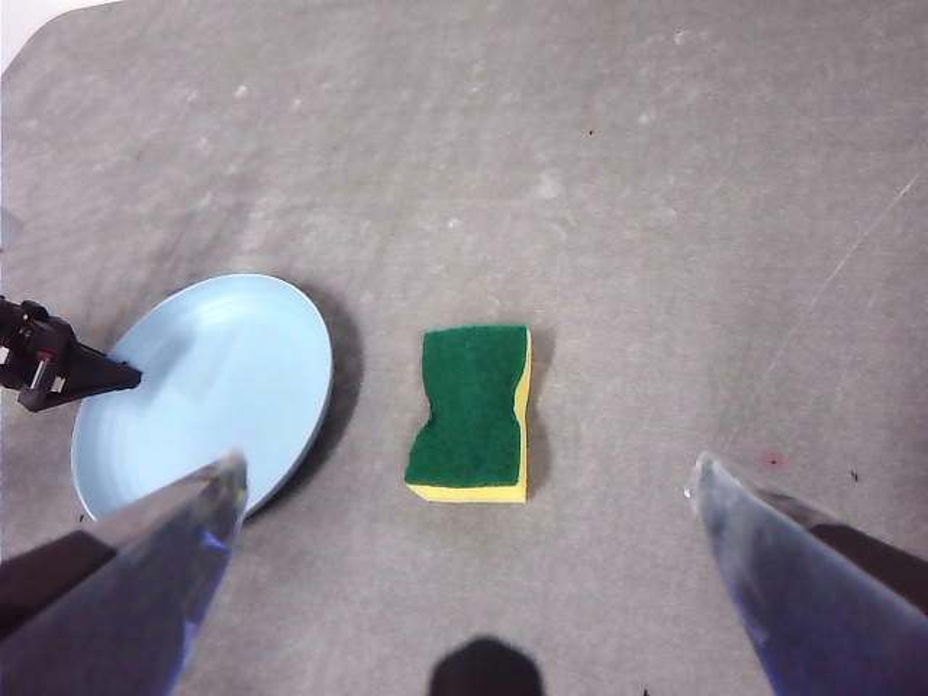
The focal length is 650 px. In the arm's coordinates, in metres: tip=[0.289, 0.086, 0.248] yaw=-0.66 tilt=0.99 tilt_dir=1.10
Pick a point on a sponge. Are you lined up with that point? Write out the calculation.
Sponge: at (469, 457)
Where the gripper would land if lowered vertically: (600, 659)
Error right in the picture ≈ -0.058 m
Error up in the picture ≈ 0.097 m
Picture right, in the arm's axes = (cos(yaw), sin(yaw)) = (cos(-0.66), sin(-0.66)) = (0.790, -0.613)
Picture up, in the arm's axes = (-sin(yaw), cos(yaw)) = (0.613, 0.790)
Move = error right · picture right + error up · picture up = -0.058 · (0.790, -0.613) + 0.097 · (0.613, 0.790) = (0.014, 0.112) m
New position = tip + move = (0.289, 0.086) + (0.014, 0.112) = (0.303, 0.198) m
Length of the move = √(0.014² + 0.112²) = 0.113 m
Lined up (within 0.02 m)? 0.113 ≥ 0.02, so no
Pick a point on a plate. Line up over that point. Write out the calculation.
Plate: at (229, 354)
Where the gripper would land if lowered vertically: (600, 659)
Error right in the picture ≈ -0.254 m
Error up in the picture ≈ 0.216 m
Picture right, in the arm's axes = (cos(yaw), sin(yaw)) = (cos(-0.66), sin(-0.66)) = (0.790, -0.613)
Picture up, in the arm's axes = (-sin(yaw), cos(yaw)) = (0.613, 0.790)
Move = error right · picture right + error up · picture up = -0.254 · (0.790, -0.613) + 0.216 · (0.613, 0.790) = (-0.068, 0.326) m
New position = tip + move = (0.289, 0.086) + (-0.068, 0.326) = (0.221, 0.412) m
Length of the move = √((-0.068)² + 0.326²) = 0.333 m
Lined up before moving (within 0.02 m)? 0.333 ≥ 0.02, so no
